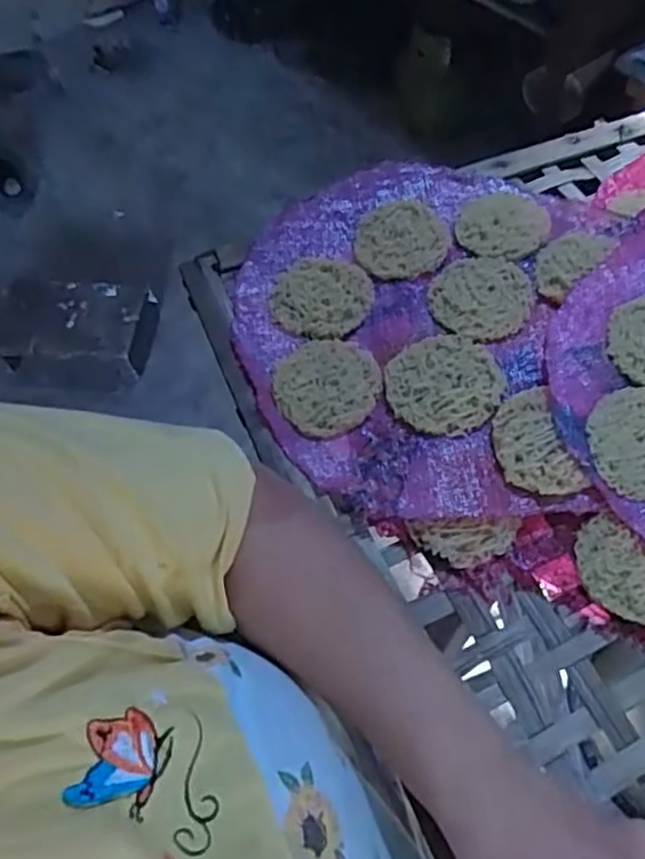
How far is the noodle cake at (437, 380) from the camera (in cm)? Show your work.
Edges: (384, 385), (506, 385)
Actual size: about 8.6 cm
Size in the image = 506 - 384 = 122 px
Focal length: about 700 px
Distance = focal length * actual size / size in the image = 700 * 8.6 / 122 = 49.3 cm
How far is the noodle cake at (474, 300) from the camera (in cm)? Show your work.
Edges: (427, 298), (535, 298)
Actual size: about 8.3 cm
Size in the image = 535 - 427 = 108 px
Distance = focal length * actual size / size in the image = 700 * 8.3 / 108 = 53.8 cm
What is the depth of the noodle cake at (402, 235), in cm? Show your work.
Edges: (353, 241), (451, 241)
Actual size: about 8.0 cm
Size in the image = 451 - 353 = 98 px
Distance = focal length * actual size / size in the image = 700 * 8.0 / 98 = 57.1 cm
